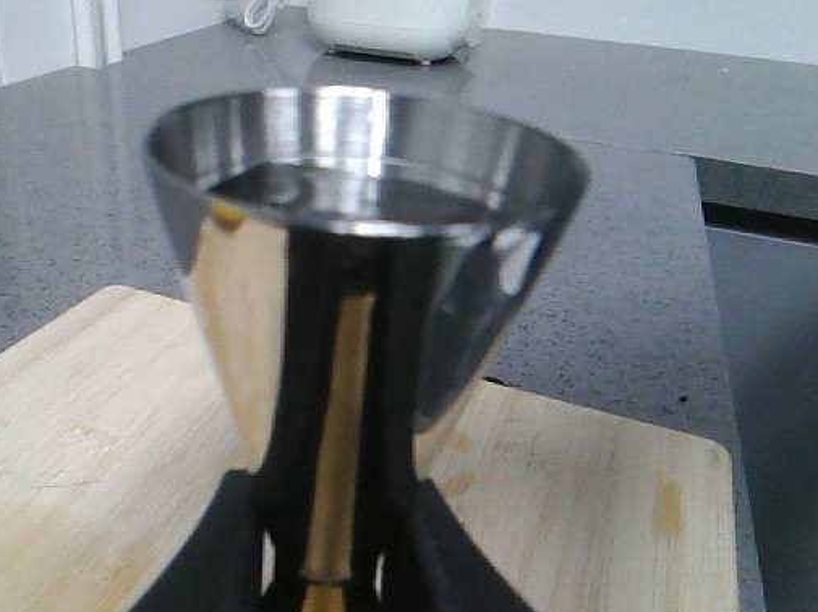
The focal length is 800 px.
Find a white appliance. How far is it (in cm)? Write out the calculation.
Pixel: (420, 17)
Opposite edges: (308, 17), (483, 17)
Span in the image = 483 - 308 = 175 px
Physical span ≈ 21.8 cm
Distance from the camera = focal length × physical span / span in the image = 800 × 21.8 / 175 = 99.7 cm
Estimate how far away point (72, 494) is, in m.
0.260
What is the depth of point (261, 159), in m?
0.117
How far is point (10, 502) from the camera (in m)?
0.255
